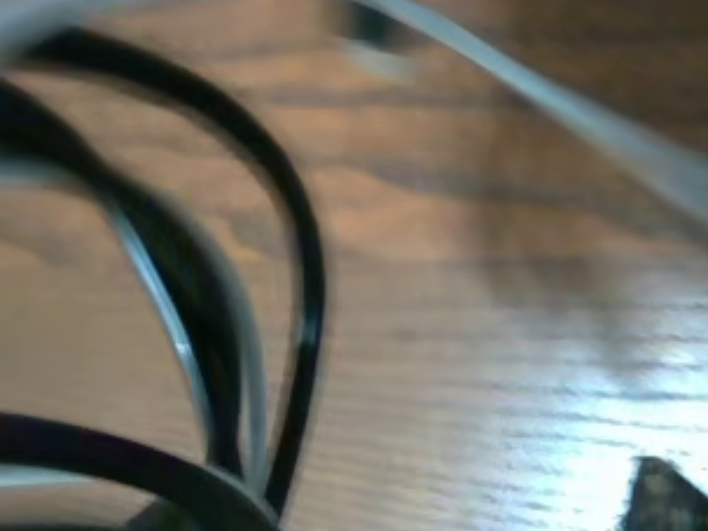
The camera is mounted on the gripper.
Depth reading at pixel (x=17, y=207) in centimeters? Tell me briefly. 23.7 cm.
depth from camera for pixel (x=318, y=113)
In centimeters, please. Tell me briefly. 16.8 cm.
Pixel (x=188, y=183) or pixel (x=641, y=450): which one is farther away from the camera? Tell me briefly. Pixel (x=188, y=183).
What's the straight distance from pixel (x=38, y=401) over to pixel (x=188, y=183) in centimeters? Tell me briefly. roughly 10.1 cm
